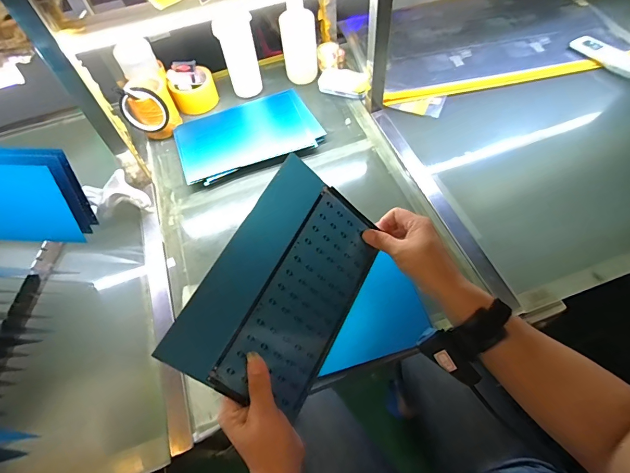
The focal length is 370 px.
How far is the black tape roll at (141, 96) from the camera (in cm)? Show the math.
Edges: (120, 109), (168, 110)
Real size ≈ 9.5 cm
Size in pixels = √((168 − 120)² + (110 − 109)²) = 48 px
Distance from the camera = focal length × real size ÷ size in pixels = 370 × 9.5 ÷ 48 = 73.2 cm
